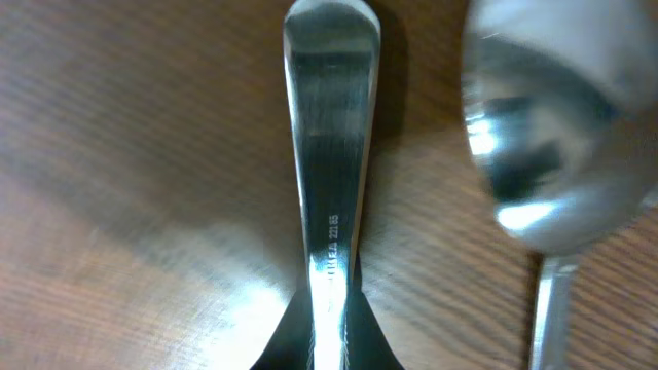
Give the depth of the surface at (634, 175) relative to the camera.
7.8 cm
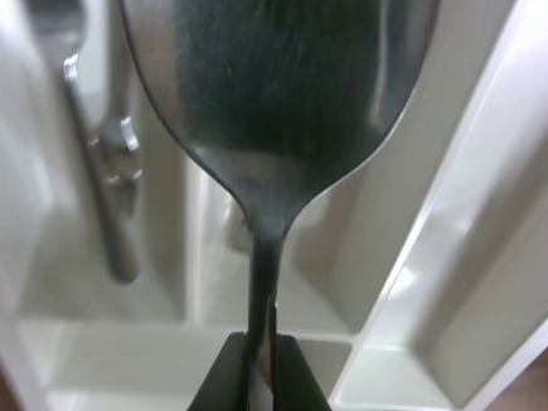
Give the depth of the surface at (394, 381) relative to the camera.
31.4 cm
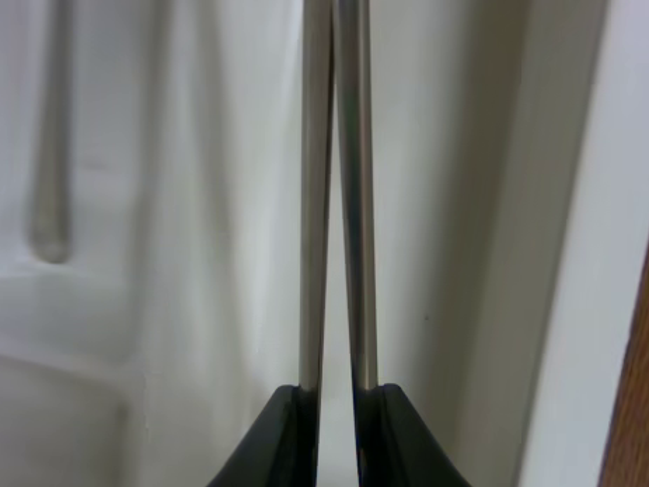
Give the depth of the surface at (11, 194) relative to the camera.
18.4 cm
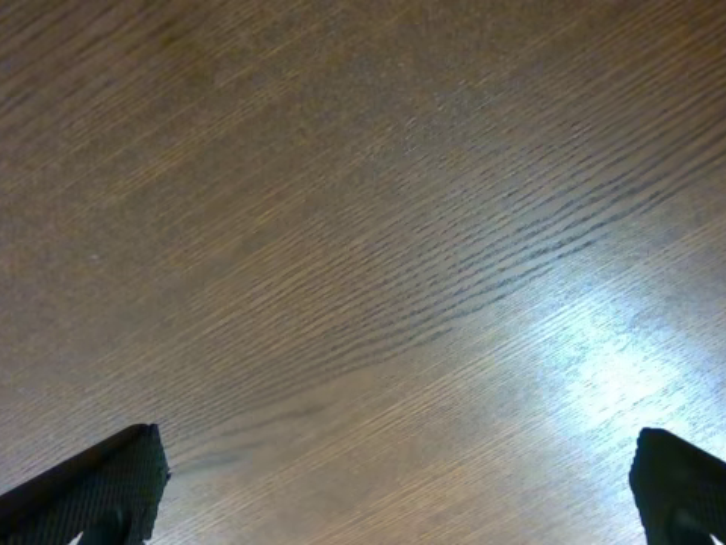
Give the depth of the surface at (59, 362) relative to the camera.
23.6 cm
